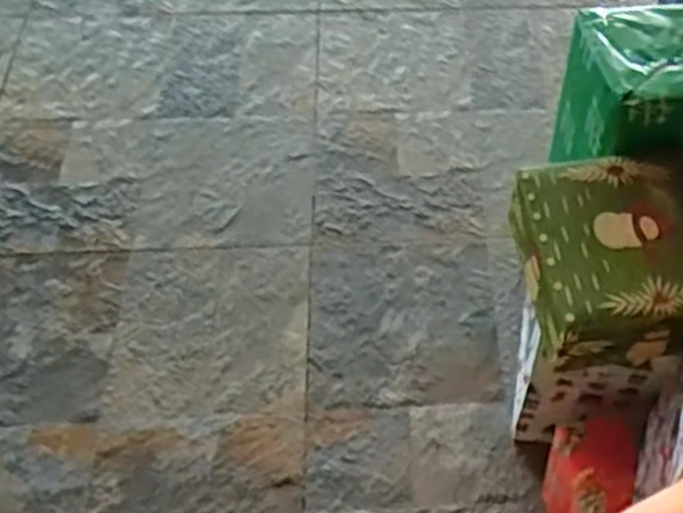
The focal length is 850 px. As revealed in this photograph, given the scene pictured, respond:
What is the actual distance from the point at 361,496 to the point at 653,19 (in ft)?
1.703

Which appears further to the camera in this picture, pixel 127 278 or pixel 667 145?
pixel 127 278

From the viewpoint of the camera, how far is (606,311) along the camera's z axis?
1.951 feet

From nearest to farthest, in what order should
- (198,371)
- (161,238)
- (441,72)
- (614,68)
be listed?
(614,68), (198,371), (161,238), (441,72)

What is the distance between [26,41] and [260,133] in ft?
1.302

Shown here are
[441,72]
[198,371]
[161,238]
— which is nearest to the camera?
[198,371]

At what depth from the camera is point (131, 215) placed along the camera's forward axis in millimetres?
1054

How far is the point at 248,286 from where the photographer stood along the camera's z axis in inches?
38.24

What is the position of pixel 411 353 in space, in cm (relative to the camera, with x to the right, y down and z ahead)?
(7.6, 10.4, 91.3)

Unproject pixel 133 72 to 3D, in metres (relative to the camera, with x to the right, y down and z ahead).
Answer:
(-0.286, -0.256, 1.207)

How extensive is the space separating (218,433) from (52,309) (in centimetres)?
25.1

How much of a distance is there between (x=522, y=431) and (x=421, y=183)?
34.8 centimetres

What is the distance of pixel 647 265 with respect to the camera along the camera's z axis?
61.4 centimetres

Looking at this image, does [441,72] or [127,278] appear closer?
[127,278]

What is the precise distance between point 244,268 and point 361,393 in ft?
0.679

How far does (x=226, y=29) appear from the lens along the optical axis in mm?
1234

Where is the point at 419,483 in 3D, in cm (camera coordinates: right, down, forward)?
(7.7, 21.9, 83.0)

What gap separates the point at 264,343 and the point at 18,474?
26.1cm

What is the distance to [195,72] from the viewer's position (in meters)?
1.186

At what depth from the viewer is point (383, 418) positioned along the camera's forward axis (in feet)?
2.866

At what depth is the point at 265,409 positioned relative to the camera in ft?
2.915

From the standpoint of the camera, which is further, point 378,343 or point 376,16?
point 376,16

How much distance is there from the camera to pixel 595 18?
723 millimetres
